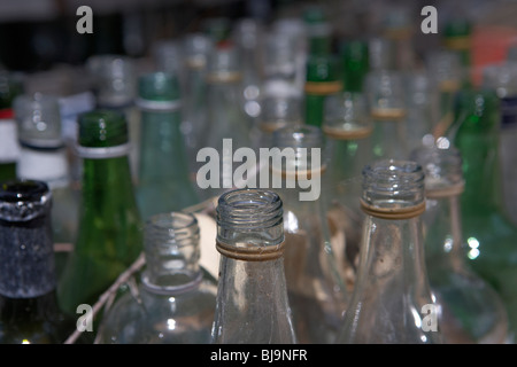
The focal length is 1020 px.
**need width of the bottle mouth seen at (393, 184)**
1 inch

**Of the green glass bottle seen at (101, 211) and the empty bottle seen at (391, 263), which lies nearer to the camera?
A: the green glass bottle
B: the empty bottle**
B

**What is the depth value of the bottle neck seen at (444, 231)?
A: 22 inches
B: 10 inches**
A

